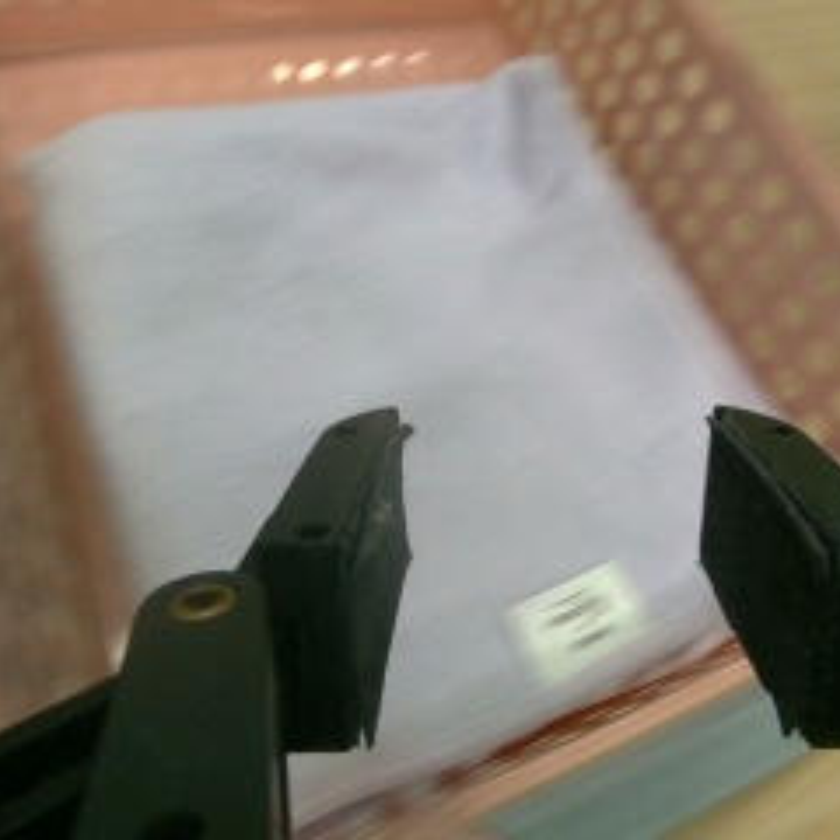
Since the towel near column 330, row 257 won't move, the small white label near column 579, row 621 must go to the left in the image to meet it.
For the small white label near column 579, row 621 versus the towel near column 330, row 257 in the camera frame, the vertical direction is down.
